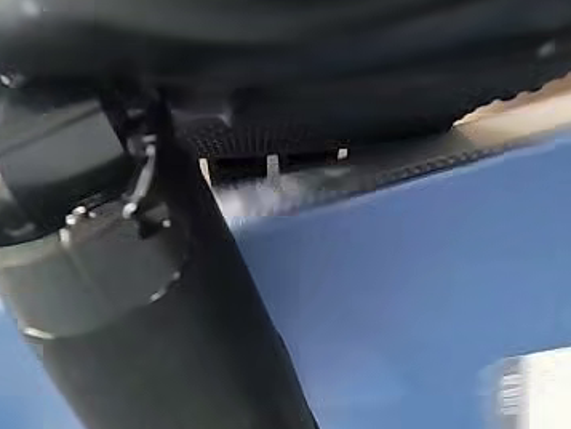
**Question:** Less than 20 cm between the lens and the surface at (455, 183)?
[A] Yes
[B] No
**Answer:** A

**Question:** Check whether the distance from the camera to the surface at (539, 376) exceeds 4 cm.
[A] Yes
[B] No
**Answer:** A

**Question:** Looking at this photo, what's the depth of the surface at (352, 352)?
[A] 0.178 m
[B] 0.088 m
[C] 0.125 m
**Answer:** B

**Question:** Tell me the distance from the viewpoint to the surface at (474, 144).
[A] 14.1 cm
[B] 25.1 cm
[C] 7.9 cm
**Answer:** C

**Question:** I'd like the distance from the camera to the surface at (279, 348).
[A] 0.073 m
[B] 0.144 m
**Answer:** A

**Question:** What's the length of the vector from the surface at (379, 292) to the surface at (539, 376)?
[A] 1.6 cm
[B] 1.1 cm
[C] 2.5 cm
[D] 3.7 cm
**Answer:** D

